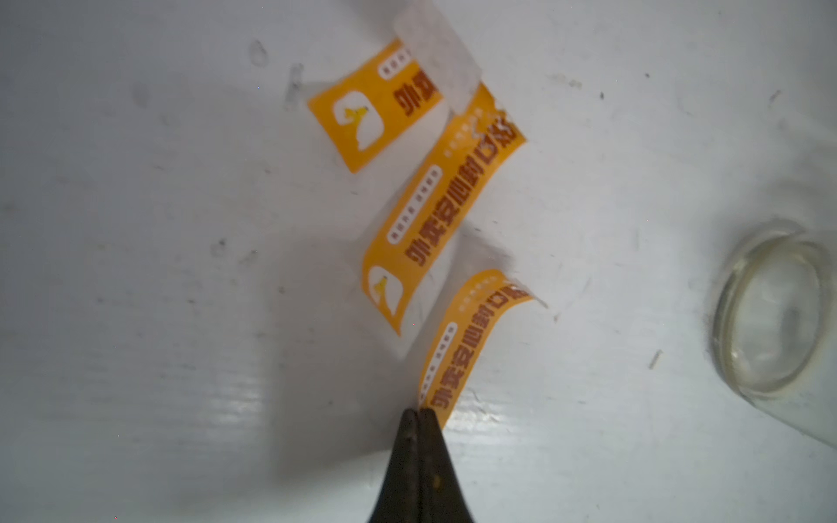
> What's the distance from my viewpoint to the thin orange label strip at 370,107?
8.2 centimetres.
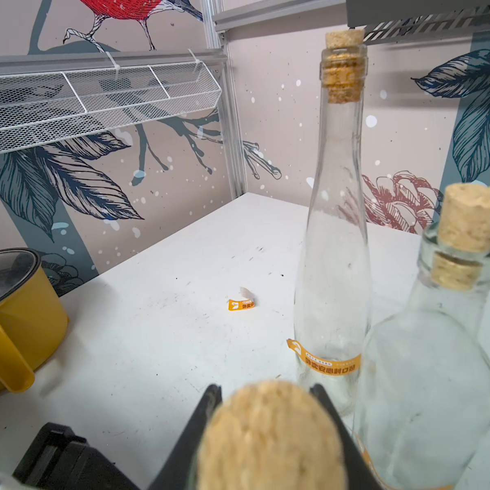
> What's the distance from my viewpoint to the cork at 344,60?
16.2 centimetres.
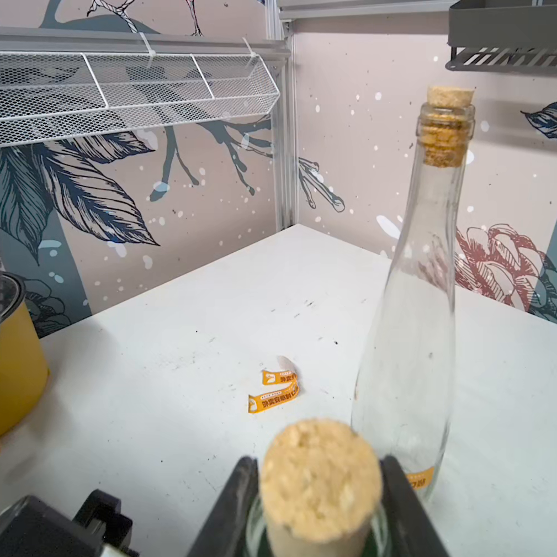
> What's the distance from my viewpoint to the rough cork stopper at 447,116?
18.7 centimetres.
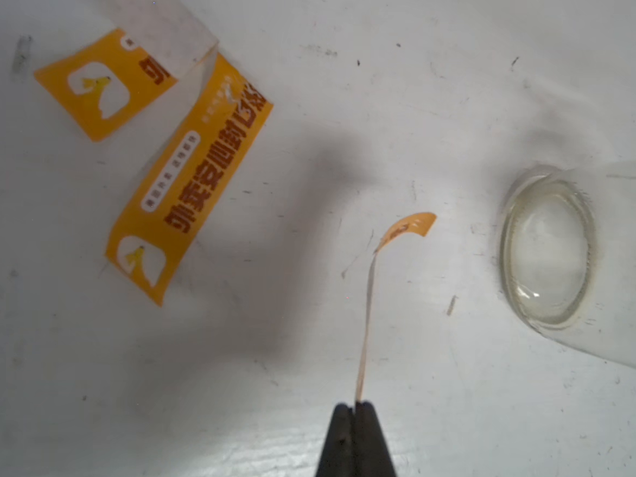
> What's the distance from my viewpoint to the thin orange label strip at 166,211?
10.6 centimetres.
